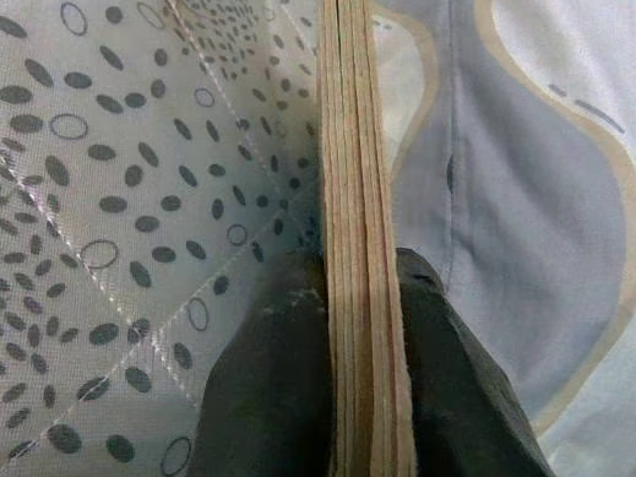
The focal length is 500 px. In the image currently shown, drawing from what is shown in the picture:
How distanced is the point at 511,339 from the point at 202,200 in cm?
11.9

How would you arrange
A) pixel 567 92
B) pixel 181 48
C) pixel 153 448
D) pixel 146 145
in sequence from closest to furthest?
pixel 153 448, pixel 146 145, pixel 181 48, pixel 567 92

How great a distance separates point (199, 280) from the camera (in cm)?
15.0

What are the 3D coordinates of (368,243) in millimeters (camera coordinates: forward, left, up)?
(72, -7, -1)

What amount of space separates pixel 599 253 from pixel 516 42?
98 mm

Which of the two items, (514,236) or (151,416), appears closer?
(151,416)

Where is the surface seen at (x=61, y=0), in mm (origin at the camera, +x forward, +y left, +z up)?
(143, 74, 69)

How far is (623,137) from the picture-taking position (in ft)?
0.62

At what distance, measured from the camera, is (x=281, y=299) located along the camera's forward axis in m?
0.07

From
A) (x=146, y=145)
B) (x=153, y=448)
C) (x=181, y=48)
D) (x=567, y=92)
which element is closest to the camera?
(x=153, y=448)

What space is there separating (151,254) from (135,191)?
0.062ft

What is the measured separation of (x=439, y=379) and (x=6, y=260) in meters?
0.10

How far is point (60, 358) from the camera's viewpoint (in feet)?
0.37

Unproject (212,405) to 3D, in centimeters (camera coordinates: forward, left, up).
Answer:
(6.0, 1.3, -2.0)

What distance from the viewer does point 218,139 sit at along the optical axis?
0.17m

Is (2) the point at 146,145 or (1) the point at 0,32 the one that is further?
(2) the point at 146,145

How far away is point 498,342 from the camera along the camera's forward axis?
0.18 metres

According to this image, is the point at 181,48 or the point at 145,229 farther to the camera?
the point at 181,48

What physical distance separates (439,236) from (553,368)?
67mm

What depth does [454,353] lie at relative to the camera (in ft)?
0.21

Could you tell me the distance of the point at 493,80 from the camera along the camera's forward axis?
0.22 meters

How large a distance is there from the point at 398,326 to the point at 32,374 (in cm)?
8.8

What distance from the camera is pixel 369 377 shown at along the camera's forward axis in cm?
6.4
